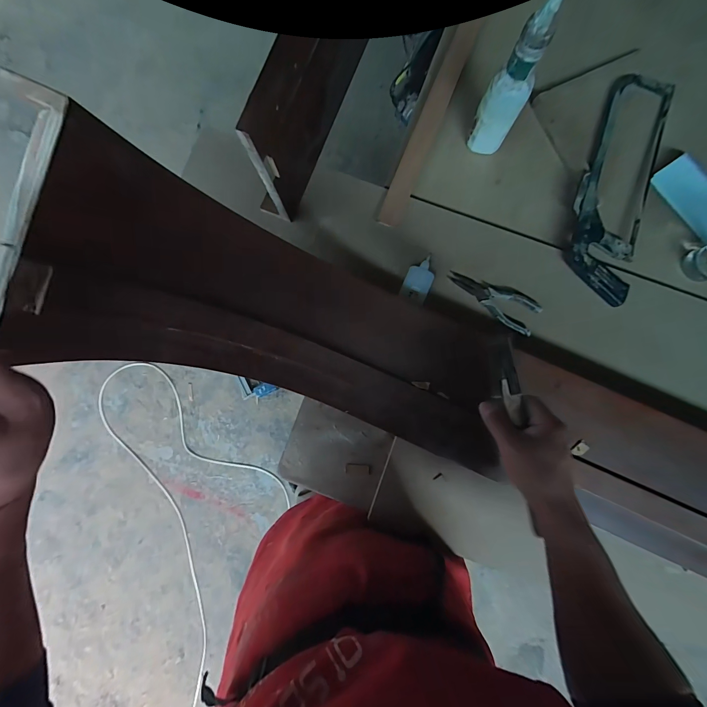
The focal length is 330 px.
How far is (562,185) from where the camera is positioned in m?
0.59

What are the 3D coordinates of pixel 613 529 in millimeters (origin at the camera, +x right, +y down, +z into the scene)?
(439, 297, 549)

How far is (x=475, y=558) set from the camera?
0.56 m

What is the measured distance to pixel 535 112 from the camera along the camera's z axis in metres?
0.62

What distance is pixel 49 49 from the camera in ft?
5.22

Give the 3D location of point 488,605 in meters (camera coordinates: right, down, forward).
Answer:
(0.549, 1.024, 1.321)

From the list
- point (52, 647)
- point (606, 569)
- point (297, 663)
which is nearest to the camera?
point (297, 663)

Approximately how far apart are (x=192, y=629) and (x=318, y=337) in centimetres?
159.7

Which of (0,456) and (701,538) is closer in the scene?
(0,456)

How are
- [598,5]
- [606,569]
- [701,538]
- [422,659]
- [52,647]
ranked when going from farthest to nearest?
[52,647], [598,5], [701,538], [606,569], [422,659]

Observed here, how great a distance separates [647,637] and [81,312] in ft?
2.02

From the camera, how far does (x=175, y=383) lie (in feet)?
4.75

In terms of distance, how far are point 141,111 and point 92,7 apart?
0.56 meters

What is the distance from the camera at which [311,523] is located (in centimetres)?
57.6

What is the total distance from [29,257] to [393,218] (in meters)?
0.49

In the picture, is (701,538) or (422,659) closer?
(422,659)

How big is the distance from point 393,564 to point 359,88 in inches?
74.88

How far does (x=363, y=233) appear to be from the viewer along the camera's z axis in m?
0.59

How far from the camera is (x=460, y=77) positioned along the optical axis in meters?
0.62

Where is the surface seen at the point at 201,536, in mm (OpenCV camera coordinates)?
(-648, 781, 1390)

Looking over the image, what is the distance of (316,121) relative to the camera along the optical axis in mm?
540

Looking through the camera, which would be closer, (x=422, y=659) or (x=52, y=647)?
(x=422, y=659)

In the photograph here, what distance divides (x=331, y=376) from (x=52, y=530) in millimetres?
1686
